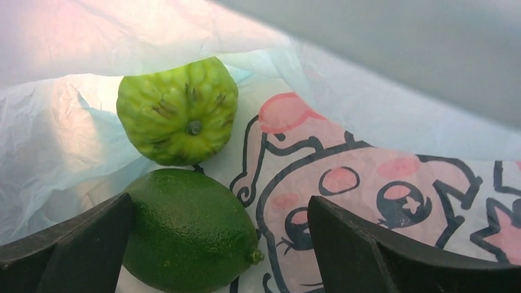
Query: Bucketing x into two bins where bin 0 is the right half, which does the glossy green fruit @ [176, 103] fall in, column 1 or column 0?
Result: Column 1
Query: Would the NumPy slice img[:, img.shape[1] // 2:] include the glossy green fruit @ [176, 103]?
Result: No
